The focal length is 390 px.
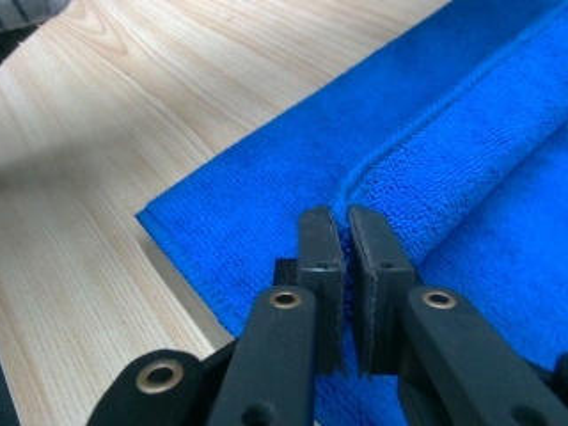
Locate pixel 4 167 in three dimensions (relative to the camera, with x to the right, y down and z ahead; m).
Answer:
(-0.153, -0.025, 0.218)

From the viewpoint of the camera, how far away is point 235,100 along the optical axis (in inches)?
8.56

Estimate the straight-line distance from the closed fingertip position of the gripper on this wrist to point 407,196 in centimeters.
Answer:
2.9

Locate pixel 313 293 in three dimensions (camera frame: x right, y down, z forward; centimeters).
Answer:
(0.5, 1.5, 7.1)

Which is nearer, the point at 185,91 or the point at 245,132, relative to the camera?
the point at 245,132

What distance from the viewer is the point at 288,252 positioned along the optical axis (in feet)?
0.475

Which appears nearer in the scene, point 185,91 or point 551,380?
point 551,380

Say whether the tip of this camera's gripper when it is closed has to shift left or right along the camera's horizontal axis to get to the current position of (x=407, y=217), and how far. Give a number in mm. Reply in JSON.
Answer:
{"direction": "right", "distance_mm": 23}

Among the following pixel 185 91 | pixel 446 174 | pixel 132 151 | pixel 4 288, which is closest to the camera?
pixel 446 174

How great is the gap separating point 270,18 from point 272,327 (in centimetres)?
25.3

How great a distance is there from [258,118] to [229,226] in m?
0.072

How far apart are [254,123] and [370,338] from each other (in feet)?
0.492

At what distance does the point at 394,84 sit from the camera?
200 millimetres

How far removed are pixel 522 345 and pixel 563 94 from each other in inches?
4.46

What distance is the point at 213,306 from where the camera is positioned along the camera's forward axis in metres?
0.134

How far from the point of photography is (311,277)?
0.076m

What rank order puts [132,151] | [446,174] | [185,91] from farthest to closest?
[185,91] > [132,151] > [446,174]

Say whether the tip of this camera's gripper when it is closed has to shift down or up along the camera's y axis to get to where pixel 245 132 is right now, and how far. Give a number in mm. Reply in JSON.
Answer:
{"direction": "up", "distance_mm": 48}

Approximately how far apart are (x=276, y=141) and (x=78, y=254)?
10.2 cm

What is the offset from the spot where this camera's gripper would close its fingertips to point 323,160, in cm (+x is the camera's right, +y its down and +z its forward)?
(0.4, -3.1, 6.6)

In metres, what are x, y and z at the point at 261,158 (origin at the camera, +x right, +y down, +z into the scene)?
(-0.010, -0.026, 0.183)

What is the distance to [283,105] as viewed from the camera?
0.208 meters

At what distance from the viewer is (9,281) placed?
171mm

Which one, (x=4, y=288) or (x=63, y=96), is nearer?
(x=4, y=288)

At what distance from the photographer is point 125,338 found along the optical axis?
146 millimetres

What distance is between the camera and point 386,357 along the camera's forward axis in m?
0.075

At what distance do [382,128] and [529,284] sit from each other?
9.6cm
